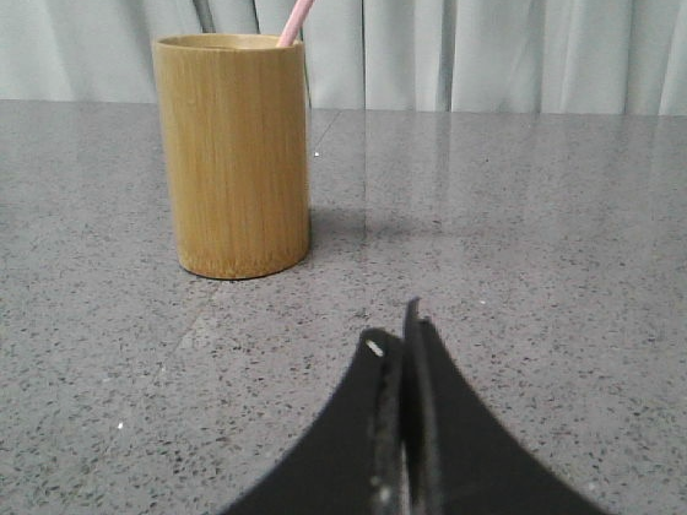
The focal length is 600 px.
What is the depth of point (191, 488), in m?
0.213
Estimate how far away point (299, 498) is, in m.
0.064
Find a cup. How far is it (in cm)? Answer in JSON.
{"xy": [230, 88], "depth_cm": 31.2}
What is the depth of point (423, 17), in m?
0.733
